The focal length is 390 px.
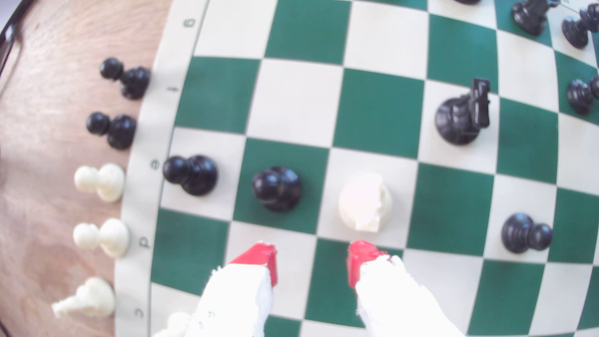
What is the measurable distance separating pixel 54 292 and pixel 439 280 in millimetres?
212

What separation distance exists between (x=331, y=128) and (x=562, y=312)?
15.1 cm

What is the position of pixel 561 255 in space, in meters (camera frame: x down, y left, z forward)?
(0.039, -0.121, 0.147)

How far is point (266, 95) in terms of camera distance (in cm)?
16.7

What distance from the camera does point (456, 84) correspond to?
16.0cm

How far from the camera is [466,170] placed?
156 mm

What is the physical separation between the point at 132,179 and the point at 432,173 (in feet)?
0.455

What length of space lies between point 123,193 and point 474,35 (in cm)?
18.9

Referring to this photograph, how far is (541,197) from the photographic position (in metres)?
0.151

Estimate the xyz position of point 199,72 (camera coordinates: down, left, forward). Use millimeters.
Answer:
(-49, 55, 171)

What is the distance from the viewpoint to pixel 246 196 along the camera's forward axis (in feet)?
0.534

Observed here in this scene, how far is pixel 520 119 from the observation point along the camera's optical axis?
156mm

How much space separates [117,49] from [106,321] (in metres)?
0.151

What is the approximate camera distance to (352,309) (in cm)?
15.4

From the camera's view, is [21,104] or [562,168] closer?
[562,168]

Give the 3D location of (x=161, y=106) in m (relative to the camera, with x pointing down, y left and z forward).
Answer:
(-0.034, 0.074, 0.171)

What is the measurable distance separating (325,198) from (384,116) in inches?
1.69

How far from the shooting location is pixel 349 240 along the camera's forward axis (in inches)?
6.19

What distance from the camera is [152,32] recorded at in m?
0.177

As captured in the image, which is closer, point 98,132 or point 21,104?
point 98,132
